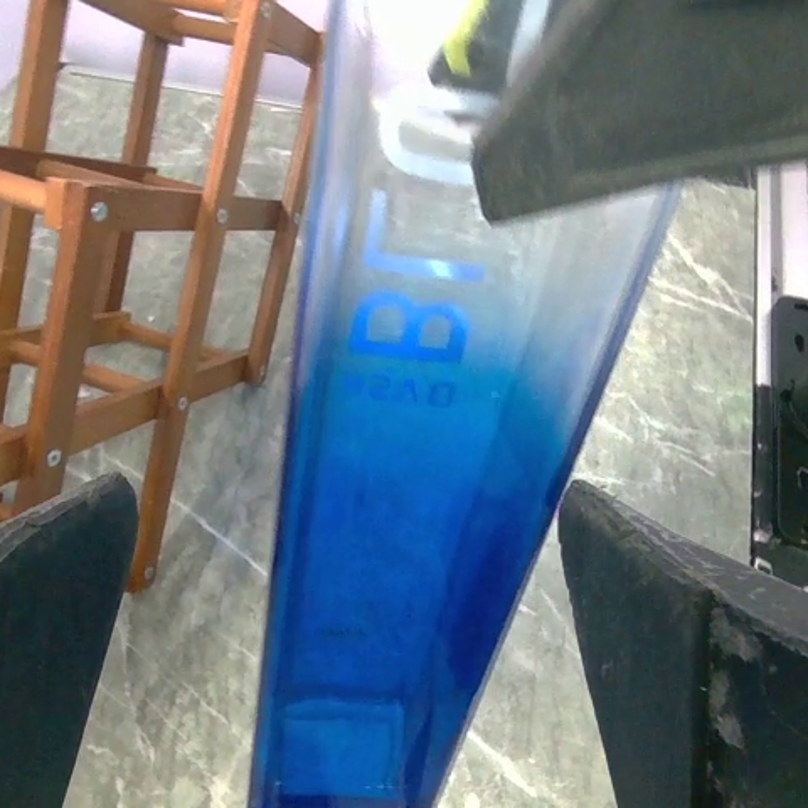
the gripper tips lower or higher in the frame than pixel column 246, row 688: higher
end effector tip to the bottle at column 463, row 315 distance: 47 millimeters
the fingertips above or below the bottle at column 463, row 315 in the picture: below
